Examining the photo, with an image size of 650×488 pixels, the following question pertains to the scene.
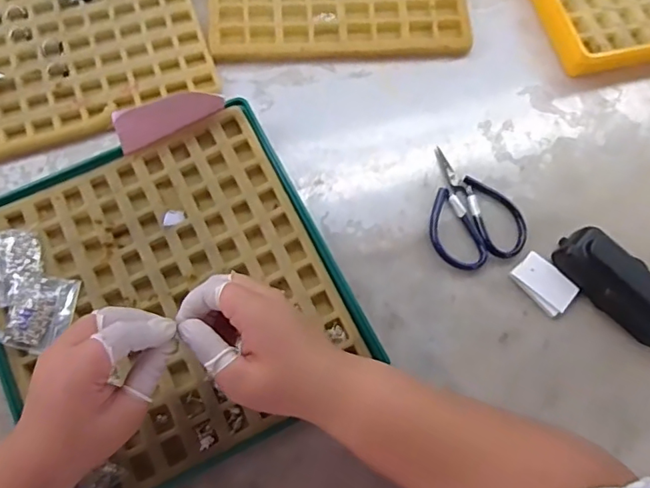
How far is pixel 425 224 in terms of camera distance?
491mm

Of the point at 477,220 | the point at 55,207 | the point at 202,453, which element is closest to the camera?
the point at 202,453

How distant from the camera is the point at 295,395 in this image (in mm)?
335

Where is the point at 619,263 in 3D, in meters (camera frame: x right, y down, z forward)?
(0.241, 0.017, 0.466)

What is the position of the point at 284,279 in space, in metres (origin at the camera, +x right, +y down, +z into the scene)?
(-0.035, 0.029, 0.442)

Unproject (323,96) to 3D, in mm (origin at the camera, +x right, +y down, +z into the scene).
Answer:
(-3, -144, 528)

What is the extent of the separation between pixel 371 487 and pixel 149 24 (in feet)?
1.528

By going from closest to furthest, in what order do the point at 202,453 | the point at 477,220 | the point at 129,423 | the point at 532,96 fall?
the point at 129,423 < the point at 202,453 < the point at 477,220 < the point at 532,96

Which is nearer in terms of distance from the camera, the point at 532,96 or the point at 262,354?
the point at 262,354

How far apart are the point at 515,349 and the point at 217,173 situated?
0.293 metres

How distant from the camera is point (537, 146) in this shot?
1.745 feet

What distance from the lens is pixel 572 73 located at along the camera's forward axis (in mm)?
558

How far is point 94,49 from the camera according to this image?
503mm

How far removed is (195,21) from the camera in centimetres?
52.5

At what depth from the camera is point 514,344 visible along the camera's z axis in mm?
463

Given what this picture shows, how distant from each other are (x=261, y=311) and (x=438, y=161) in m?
0.256

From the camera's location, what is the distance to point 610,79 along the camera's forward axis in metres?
0.568

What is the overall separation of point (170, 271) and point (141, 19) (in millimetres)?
266

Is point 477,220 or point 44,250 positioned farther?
point 477,220

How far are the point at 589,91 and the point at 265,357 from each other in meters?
0.434

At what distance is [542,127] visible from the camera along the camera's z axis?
53.9 cm

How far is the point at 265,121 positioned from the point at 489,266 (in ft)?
0.800

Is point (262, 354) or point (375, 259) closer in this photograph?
point (262, 354)
